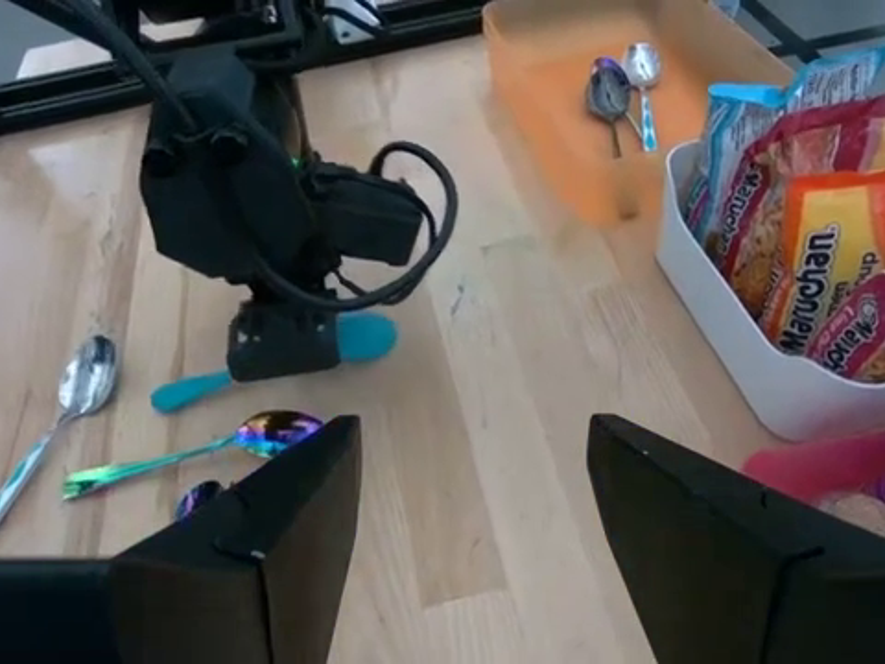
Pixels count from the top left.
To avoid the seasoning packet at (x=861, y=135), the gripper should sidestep left.
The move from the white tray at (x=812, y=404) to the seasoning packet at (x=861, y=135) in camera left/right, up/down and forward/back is 0.034 m to the right, 0.145 m up and 0.010 m forward.
